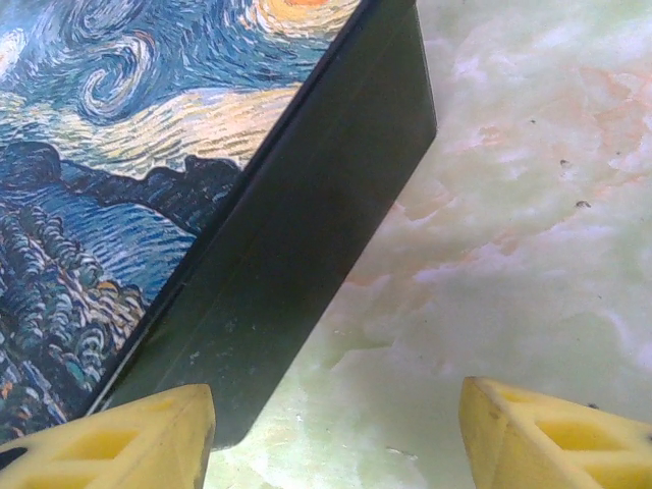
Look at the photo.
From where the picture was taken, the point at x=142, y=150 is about 11.4 cm away.
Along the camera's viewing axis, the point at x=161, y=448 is 6.8 cm out.
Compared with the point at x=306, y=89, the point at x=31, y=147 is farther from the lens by 3.2 cm.
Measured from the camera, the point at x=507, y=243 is 15.2 cm away.
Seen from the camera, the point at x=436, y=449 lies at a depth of 13.7 cm.
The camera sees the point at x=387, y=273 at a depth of 16.5 cm.
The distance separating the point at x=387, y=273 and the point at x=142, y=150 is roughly 10.2 cm.
